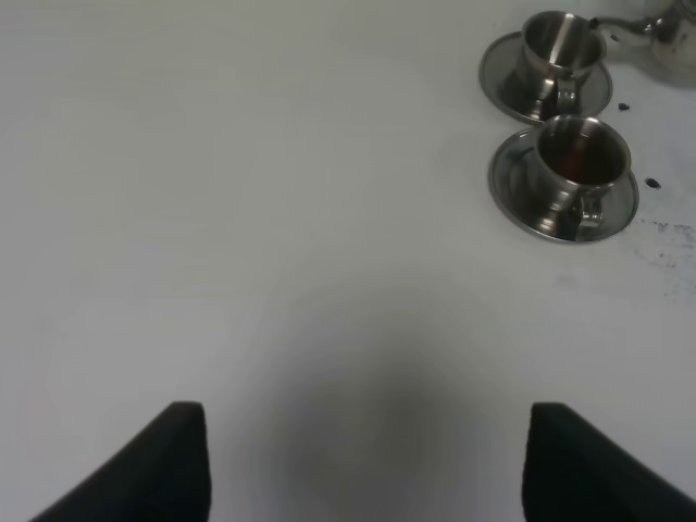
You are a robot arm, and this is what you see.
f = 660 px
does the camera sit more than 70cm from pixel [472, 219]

no

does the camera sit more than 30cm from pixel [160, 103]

yes

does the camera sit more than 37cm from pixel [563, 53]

yes

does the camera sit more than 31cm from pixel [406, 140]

yes

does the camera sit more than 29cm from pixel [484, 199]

yes

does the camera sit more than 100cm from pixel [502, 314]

no

